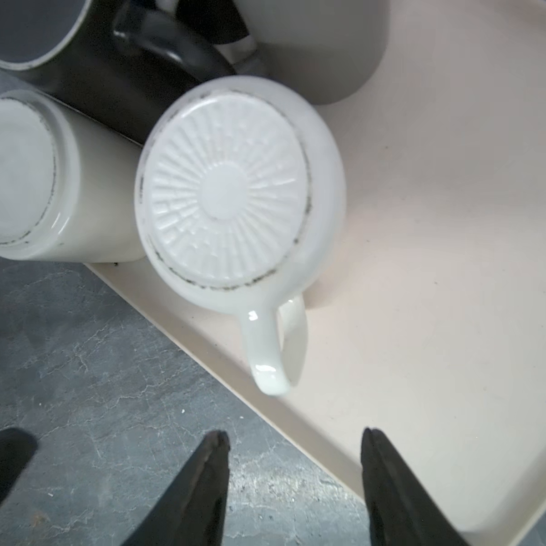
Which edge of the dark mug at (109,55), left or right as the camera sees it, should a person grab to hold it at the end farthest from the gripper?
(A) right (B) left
B

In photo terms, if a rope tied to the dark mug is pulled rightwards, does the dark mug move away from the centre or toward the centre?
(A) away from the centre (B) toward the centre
B

